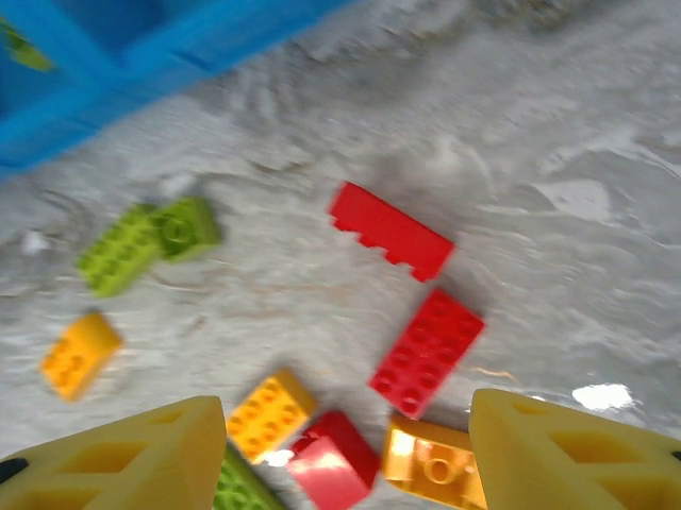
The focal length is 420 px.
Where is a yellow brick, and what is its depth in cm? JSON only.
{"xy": [86, 345], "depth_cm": 27.6}
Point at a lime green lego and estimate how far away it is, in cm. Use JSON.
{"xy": [187, 228], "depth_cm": 24.9}
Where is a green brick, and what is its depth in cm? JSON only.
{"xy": [126, 249], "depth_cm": 26.1}
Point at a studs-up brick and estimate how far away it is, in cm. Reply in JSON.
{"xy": [443, 329], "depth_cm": 20.8}
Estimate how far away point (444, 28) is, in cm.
22.0
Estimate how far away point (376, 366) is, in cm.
23.9
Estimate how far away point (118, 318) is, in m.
0.289
